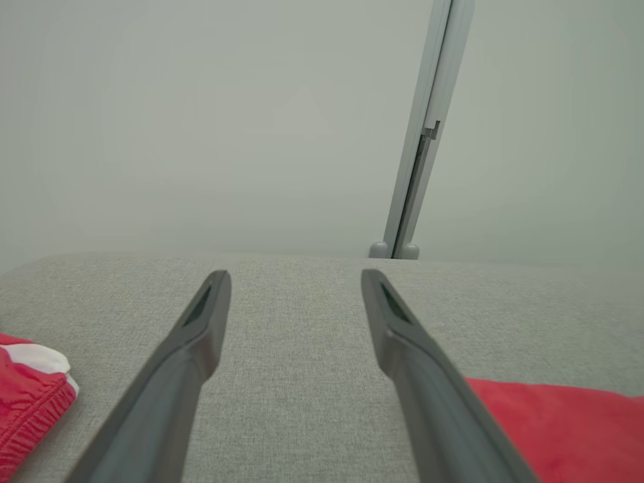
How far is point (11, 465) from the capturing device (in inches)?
5.52

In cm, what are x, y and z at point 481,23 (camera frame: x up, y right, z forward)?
(38.0, 27.9, 59.1)

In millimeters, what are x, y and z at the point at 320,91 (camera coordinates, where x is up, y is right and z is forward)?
(275, -3, 617)

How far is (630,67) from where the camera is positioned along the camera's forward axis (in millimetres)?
637

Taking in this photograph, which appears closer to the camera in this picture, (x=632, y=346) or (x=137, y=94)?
(x=632, y=346)

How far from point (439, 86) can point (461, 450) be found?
0.693 m

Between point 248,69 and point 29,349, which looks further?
point 248,69

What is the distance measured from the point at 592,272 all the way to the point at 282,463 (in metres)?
0.489

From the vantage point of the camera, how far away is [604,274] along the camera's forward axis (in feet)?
1.499

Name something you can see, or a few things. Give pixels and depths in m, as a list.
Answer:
- garment [598,429]: 0.184 m

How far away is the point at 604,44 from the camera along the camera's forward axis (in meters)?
0.617

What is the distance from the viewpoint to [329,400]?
214 millimetres

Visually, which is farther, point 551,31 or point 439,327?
point 551,31

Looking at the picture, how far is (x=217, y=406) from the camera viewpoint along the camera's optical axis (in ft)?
0.656

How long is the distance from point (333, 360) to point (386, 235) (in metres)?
0.548

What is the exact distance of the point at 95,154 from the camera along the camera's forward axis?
62.1cm

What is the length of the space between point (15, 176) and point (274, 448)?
782 mm

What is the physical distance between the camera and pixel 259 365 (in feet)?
0.770
